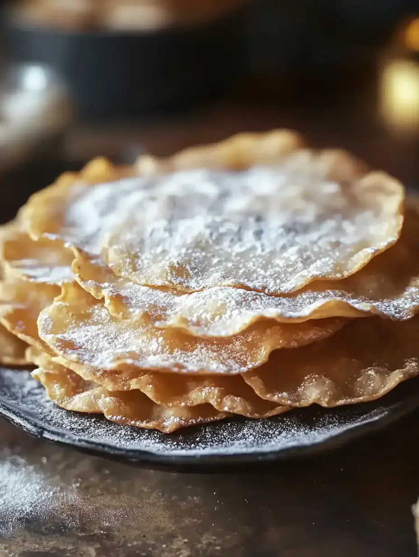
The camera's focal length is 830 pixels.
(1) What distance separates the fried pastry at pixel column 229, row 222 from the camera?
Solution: 33.4 cm
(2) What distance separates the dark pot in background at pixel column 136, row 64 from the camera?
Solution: 56.4 cm
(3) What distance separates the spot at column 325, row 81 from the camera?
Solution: 71.8 cm
